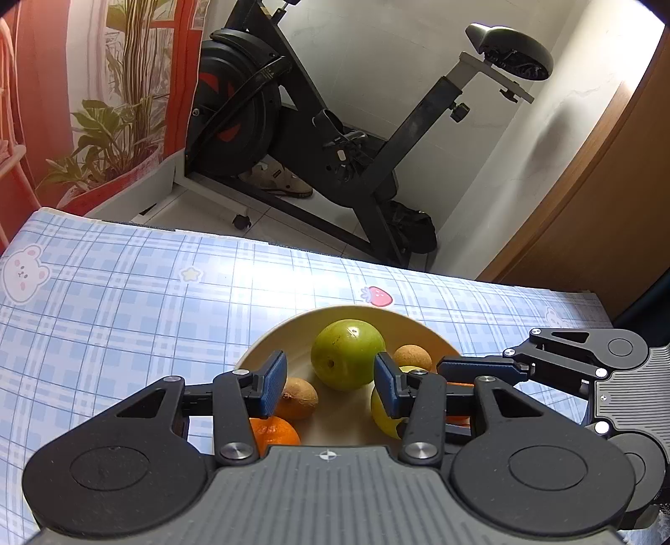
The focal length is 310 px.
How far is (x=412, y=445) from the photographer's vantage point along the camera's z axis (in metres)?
0.062

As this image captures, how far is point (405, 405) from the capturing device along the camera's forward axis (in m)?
0.098

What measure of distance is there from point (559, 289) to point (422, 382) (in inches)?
22.28

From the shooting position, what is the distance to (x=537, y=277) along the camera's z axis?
1.611ft

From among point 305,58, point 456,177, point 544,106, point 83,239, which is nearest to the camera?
point 83,239

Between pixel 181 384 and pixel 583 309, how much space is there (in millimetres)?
572

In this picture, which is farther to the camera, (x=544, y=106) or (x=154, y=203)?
(x=154, y=203)

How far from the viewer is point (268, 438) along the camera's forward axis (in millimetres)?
138

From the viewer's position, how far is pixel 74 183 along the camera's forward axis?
1.574ft

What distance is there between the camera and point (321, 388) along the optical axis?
0.195 meters

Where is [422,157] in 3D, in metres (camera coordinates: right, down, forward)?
(0.335, -0.446, 1.023)

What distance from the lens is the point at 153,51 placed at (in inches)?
18.48

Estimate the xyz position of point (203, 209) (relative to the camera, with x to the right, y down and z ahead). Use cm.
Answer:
(-41.6, -23.8, 95.7)

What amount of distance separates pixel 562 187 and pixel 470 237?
0.411m

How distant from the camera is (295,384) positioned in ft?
0.566

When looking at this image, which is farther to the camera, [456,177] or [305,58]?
[456,177]

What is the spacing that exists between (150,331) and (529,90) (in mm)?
1102

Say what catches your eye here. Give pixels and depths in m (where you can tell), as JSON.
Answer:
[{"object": "bowl", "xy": [293, 331], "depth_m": 0.197}, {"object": "exercise bike", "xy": [293, 138], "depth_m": 0.849}, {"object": "wooden door", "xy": [607, 210]}]
